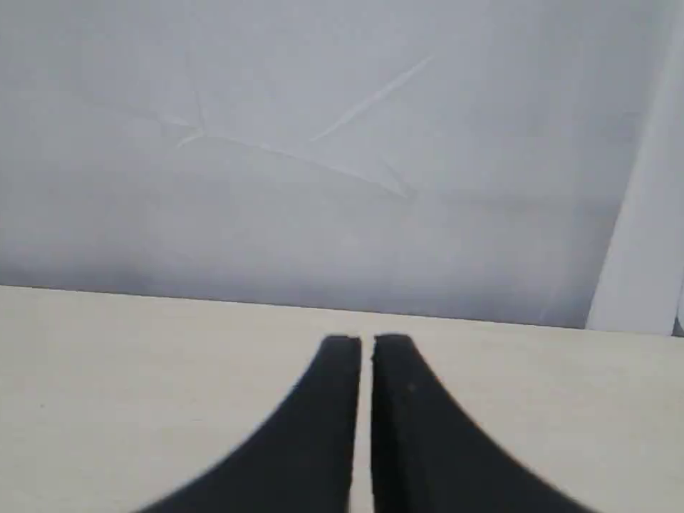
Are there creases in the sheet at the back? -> Yes, there are several visible creases in it.
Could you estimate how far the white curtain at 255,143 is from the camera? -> about 68.8cm
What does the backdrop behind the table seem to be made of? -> It seems to be made of a pale, creased fabric or similar sheet material.
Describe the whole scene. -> A bare, pale cream surface stretches out in front of the camera, with a light grey, creased sheet standing behind it. Two dark gripper fingers reach in from the bottom of the view, and no objects are lying on the surface.
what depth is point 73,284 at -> about 75.4cm
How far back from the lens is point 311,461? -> about 7.3cm
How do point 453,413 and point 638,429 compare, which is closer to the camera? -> point 453,413
